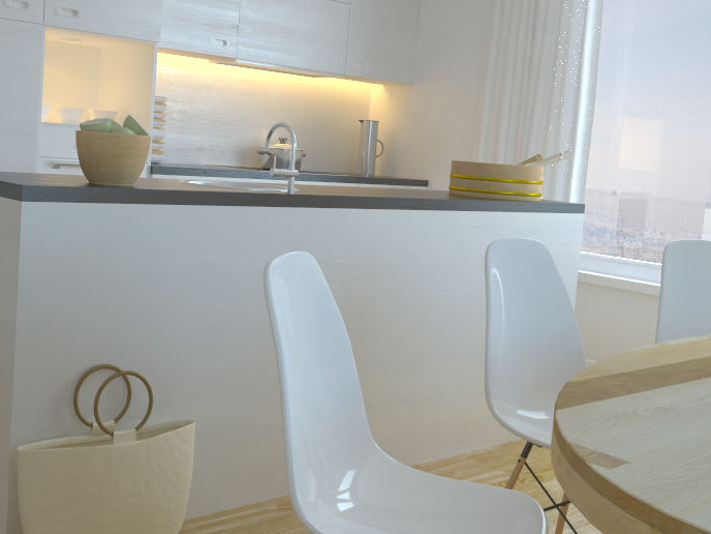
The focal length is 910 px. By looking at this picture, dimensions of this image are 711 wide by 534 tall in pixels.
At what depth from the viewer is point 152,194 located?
7.91 feet

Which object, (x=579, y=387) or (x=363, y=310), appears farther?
(x=363, y=310)

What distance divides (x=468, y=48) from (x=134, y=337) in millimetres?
3675

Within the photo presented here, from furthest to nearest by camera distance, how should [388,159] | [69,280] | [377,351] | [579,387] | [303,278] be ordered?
1. [388,159]
2. [377,351]
3. [69,280]
4. [303,278]
5. [579,387]

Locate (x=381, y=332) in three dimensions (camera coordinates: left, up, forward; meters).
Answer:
(-0.09, -0.22, 3.10)

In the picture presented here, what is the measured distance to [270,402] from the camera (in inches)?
110

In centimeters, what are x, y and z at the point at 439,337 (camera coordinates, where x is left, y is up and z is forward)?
(-30, -25, 330)

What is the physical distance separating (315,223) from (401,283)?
45 cm

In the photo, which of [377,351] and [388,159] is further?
[388,159]

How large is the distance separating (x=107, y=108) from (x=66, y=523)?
294 cm

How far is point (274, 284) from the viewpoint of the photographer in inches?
60.9

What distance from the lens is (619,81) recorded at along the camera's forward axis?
16.2ft

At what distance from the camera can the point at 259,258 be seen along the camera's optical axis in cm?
269

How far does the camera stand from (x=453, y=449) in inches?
136

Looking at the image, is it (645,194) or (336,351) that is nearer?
(336,351)

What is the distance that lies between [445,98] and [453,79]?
128mm

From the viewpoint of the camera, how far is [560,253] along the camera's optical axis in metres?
3.74

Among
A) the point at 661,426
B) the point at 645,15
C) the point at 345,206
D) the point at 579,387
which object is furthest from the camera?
the point at 645,15

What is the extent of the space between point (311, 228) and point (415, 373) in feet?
2.42

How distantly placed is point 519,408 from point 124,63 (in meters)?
3.09

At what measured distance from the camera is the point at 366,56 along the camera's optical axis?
219 inches

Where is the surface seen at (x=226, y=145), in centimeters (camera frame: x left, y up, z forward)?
(77, 73, 542)

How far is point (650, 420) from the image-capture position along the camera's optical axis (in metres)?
1.39
